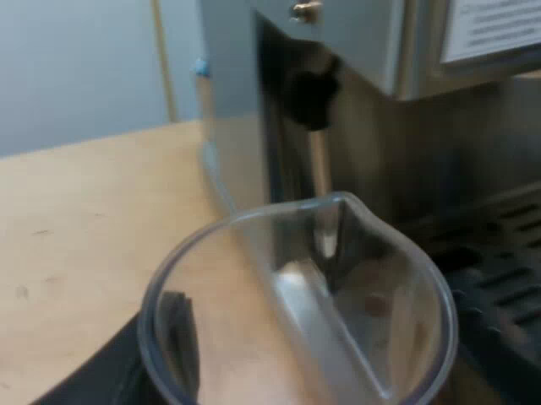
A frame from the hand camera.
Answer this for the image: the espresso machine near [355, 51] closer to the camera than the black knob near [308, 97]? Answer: yes
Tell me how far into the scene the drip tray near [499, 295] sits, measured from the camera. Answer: 12.7 inches
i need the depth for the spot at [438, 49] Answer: 6.0 inches
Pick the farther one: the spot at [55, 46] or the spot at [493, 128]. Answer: the spot at [55, 46]
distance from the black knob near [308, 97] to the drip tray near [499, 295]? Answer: 7.0 inches
